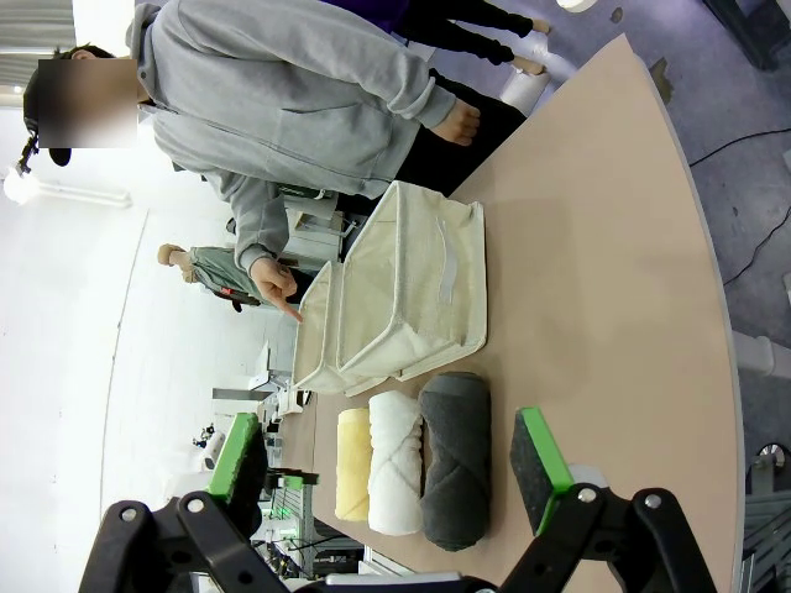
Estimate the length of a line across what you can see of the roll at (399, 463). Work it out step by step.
Actual size ≈ 7.4 cm
Edges: (371, 463), (422, 463)
Size in pixels = 422 - 371 = 51 px
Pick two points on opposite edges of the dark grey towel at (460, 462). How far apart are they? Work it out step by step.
Actual size ≈ 6.8 cm
Edges: (431, 462), (490, 462)
Size in pixels = 490 - 431 = 59 px
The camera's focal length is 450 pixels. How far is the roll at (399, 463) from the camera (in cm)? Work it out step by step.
Depth = focal length · actual size / size in pixels = 450 · 7.4 / 51 = 65.3 cm
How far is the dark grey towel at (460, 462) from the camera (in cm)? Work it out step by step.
Depth = focal length · actual size / size in pixels = 450 · 6.8 / 59 = 51.9 cm
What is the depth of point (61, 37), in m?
2.592
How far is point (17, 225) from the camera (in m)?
4.580
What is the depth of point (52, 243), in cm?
479.7
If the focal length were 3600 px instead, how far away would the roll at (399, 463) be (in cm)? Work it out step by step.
Depth = focal length · actual size / size in pixels = 3600 · 7.4 / 51 = 522.4 cm
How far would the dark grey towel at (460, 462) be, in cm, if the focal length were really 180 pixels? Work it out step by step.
Depth = focal length · actual size / size in pixels = 180 · 6.8 / 59 = 20.7 cm
